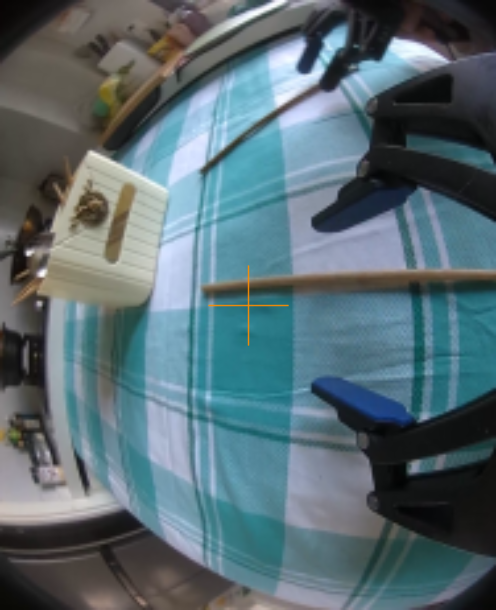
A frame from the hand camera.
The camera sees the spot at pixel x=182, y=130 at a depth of 11.9 in.
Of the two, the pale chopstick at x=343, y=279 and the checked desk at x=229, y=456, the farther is the checked desk.
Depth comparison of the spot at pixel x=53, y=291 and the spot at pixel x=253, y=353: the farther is the spot at pixel x=53, y=291.
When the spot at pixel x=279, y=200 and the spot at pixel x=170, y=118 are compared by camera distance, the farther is the spot at pixel x=170, y=118.
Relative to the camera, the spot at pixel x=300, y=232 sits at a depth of 6.3 in.
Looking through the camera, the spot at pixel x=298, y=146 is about 6.7 in away.
